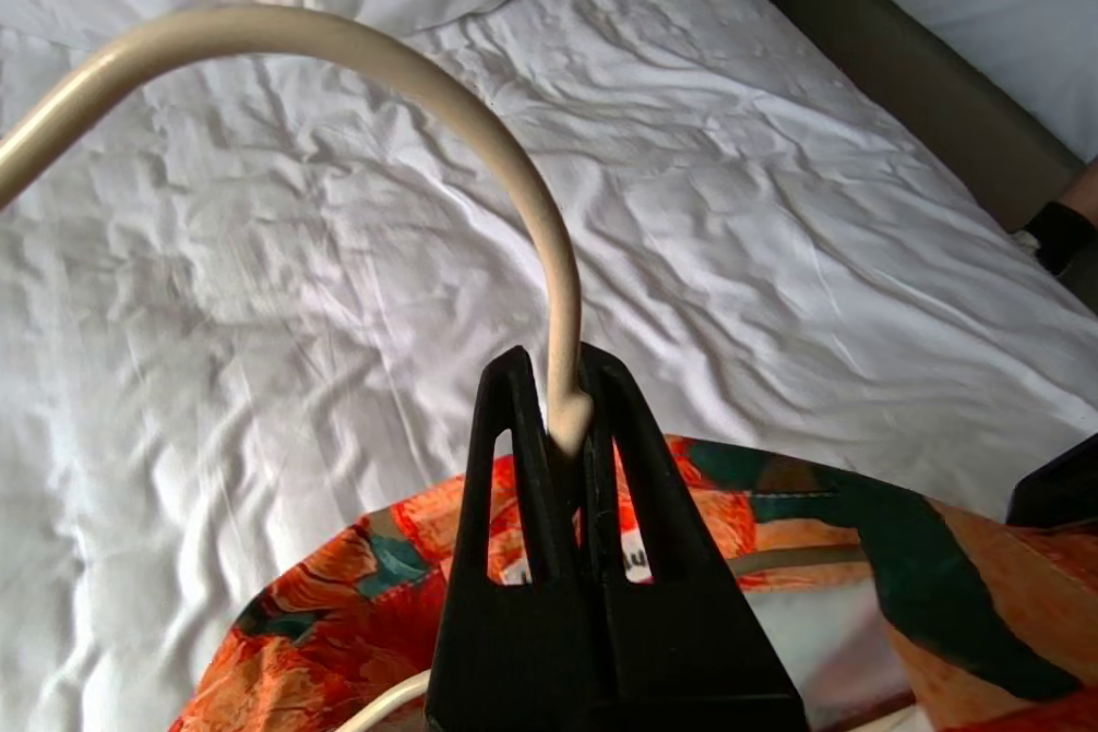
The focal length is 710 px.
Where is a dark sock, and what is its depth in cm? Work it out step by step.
Location: (1060, 236)
Edges: (1036, 214), (1077, 255)
Apparent size = √((1077 − 1036)² + (255 − 214)²) = 58 px
Physical size ≈ 7.8 cm
Depth = focal length × physical size ÷ apparent size = 710 × 7.8 ÷ 58 = 95.5 cm
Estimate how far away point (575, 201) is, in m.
0.64
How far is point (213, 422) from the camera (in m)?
0.52
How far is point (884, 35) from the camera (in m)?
1.40
